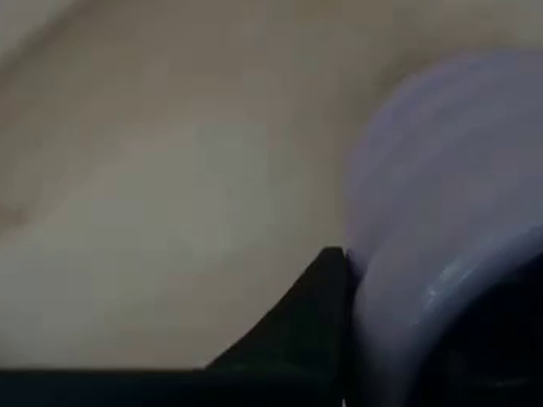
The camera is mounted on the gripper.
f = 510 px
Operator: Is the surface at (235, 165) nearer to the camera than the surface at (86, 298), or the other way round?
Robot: Looks like the surface at (235, 165).
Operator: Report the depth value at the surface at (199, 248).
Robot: Somewhere near 19.9 cm.
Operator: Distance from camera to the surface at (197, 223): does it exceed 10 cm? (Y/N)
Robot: Y
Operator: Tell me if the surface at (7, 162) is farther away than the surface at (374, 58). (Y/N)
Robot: Y
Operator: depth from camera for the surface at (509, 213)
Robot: 6.5 cm or so.
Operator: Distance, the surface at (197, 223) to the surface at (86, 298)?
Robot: 6.0 cm or so.
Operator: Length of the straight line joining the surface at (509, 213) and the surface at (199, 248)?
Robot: Best guess: 14.8 cm.
